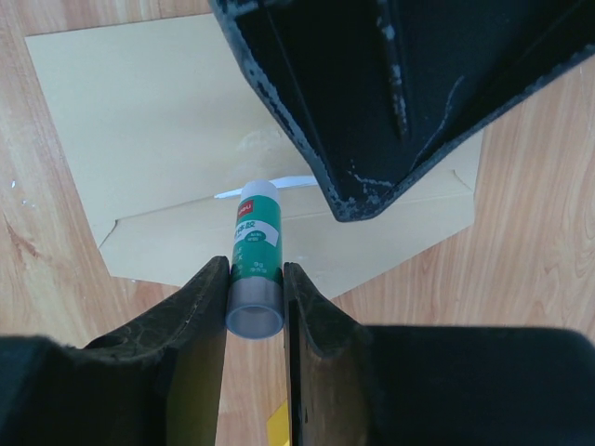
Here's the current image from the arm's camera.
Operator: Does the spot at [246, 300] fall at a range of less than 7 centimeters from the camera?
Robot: no
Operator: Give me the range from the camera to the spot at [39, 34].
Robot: 16.7 centimeters
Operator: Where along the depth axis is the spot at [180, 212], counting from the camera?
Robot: 21.7 centimeters
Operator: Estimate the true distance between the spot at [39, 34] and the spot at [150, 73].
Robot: 4.9 centimeters
